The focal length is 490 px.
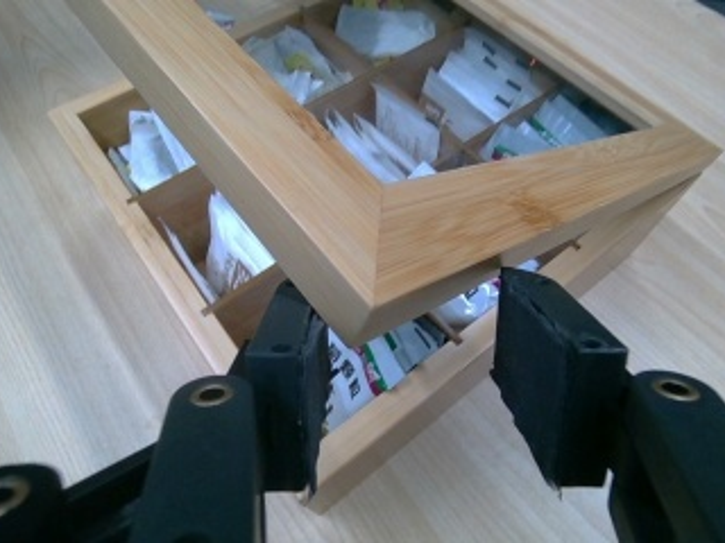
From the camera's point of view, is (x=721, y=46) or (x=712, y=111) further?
(x=721, y=46)

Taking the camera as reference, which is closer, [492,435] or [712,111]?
[492,435]

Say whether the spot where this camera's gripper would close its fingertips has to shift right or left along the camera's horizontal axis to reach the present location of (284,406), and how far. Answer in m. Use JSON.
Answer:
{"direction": "left", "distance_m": 0.023}

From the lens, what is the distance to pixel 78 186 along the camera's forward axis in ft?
1.054

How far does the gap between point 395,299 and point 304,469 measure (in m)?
0.030

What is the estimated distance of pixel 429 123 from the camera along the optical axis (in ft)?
0.793

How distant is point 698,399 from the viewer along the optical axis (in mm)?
63

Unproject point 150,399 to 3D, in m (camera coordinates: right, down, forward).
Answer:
(-0.108, 0.065, 0.253)

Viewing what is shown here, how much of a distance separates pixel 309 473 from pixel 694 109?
1.301 ft

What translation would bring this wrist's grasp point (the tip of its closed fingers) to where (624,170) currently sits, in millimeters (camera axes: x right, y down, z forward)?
(82, -42, 61)

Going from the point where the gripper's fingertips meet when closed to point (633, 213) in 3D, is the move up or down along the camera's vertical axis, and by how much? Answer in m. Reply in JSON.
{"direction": "up", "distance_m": 0.032}

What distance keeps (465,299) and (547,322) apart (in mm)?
122

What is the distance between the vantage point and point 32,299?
282 millimetres

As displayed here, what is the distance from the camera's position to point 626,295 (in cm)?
27.7

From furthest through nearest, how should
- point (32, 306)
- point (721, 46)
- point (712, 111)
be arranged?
1. point (721, 46)
2. point (712, 111)
3. point (32, 306)

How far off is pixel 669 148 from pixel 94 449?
0.969 feet

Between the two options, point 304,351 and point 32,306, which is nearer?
point 304,351

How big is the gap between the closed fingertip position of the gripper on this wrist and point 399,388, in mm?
73

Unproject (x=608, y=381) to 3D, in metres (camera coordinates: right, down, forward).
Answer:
(0.035, 0.016, 0.070)

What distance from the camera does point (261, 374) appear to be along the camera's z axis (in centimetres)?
7.3

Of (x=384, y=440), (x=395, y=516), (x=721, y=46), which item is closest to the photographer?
(x=384, y=440)

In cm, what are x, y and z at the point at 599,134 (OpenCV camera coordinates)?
(11.5, -6.7, 23.6)

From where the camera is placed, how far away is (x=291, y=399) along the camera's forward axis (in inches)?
2.87

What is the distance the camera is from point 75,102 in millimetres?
252

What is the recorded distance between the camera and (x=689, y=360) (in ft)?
0.845

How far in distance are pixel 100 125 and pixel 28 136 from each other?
5.06 inches

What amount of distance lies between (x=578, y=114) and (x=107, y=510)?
253mm
